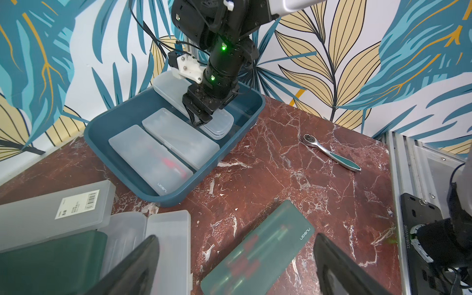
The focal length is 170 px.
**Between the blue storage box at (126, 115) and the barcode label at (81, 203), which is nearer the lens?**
The barcode label.

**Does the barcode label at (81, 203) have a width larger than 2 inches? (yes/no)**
No.

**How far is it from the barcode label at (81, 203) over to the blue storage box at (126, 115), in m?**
0.191 meters.

